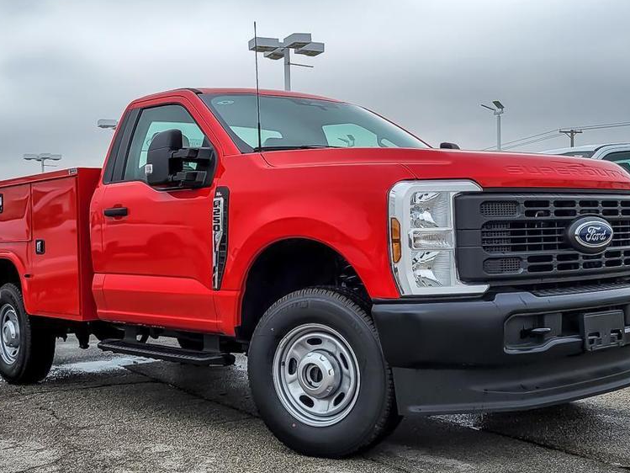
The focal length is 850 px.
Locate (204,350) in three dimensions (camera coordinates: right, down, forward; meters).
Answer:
(-0.69, 0.71, 5.26)

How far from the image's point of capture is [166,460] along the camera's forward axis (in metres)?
4.31

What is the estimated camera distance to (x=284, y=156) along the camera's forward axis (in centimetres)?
465

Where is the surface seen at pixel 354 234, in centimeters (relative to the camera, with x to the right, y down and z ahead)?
(19, -1, 412)

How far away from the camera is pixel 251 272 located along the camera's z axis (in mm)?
4755

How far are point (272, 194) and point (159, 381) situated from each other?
2899 mm

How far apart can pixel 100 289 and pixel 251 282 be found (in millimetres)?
1500

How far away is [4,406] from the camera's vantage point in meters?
5.90

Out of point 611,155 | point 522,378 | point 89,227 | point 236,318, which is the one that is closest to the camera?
point 522,378

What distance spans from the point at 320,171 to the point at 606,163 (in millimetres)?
1678

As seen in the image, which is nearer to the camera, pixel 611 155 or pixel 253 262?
pixel 253 262

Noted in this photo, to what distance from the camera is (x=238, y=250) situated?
15.4ft

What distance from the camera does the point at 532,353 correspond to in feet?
13.0

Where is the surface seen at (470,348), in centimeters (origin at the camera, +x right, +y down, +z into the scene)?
(71, 51, 388)

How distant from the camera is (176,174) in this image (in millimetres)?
5044

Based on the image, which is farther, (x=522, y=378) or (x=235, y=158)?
(x=235, y=158)

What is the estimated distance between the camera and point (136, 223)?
5.42 m

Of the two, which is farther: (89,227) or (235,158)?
(89,227)

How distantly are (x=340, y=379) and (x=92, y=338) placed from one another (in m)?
6.63

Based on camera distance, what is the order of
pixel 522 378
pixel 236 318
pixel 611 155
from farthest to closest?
1. pixel 611 155
2. pixel 236 318
3. pixel 522 378

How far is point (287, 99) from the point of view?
577 centimetres

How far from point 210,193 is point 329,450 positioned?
164 cm

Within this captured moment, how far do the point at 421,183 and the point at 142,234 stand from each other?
2.13 meters
